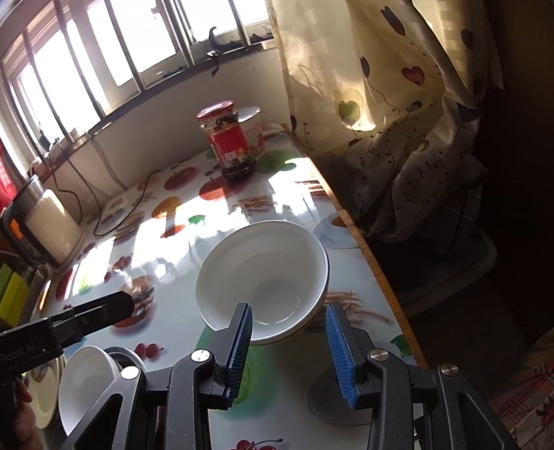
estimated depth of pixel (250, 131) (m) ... 0.441
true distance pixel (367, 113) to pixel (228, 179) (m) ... 0.285
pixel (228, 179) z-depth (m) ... 0.429
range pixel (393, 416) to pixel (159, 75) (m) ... 0.719
